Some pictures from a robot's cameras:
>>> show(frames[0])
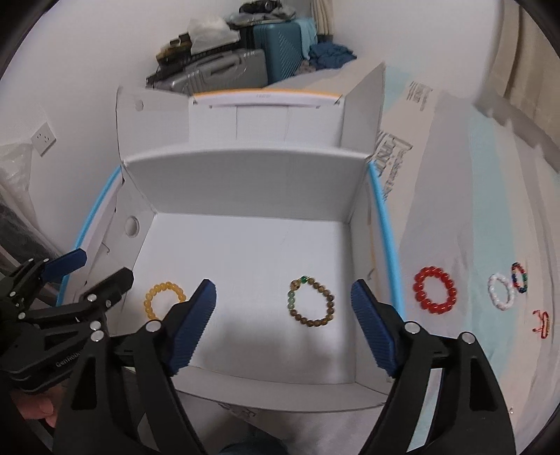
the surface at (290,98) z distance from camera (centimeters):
38.7
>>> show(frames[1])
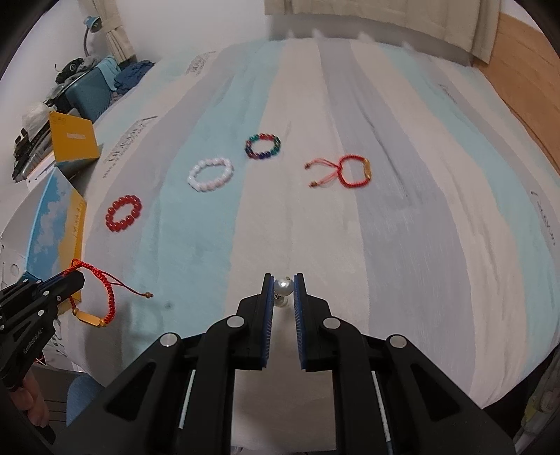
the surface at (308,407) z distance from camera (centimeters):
14.7
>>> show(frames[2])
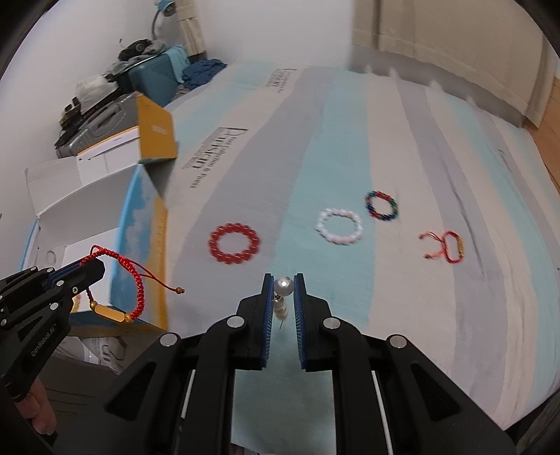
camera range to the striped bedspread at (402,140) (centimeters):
49.6
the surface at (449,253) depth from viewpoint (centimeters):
28.3
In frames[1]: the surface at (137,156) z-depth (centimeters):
36.1
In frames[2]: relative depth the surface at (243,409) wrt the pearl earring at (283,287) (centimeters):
6.4
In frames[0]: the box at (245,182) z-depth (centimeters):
26.3
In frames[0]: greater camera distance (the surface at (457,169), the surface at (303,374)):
surface at (457,169)
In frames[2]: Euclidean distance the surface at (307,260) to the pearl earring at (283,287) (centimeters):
18.0
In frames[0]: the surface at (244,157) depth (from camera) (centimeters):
23.1
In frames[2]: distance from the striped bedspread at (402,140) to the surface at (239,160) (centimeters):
43.6
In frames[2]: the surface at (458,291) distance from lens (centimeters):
24.4
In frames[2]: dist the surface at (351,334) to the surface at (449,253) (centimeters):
33.1
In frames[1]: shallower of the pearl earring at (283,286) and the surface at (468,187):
pearl earring at (283,286)
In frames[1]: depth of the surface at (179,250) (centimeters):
24.0
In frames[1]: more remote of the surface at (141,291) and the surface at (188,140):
surface at (188,140)
